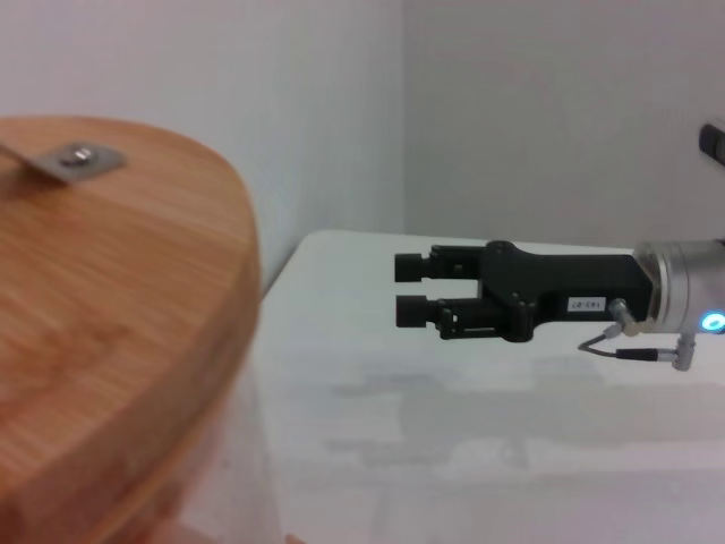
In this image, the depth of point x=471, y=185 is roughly 1045 millimeters.
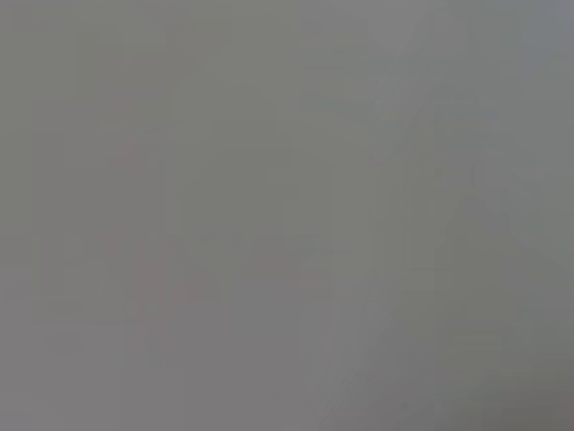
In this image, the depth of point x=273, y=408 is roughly 319 millimeters.
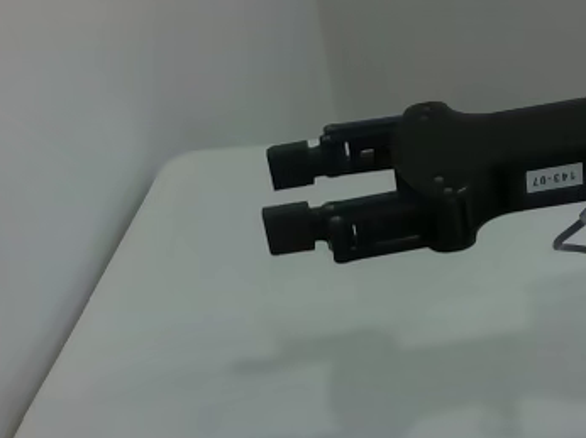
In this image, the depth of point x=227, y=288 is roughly 581 millimeters.
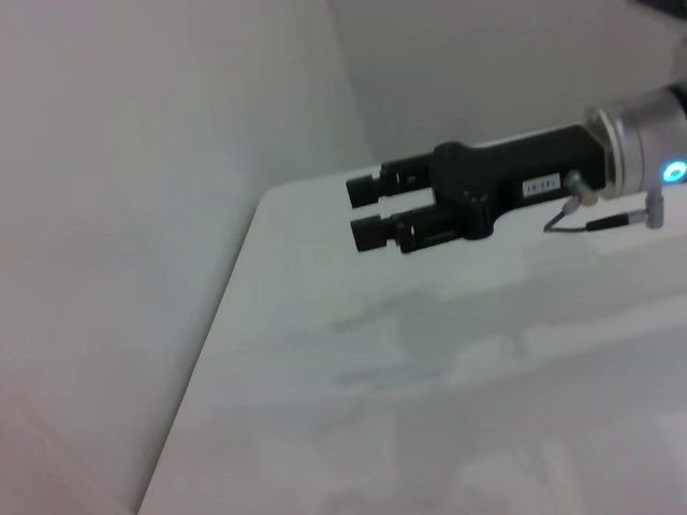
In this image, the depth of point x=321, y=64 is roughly 874 millimeters.
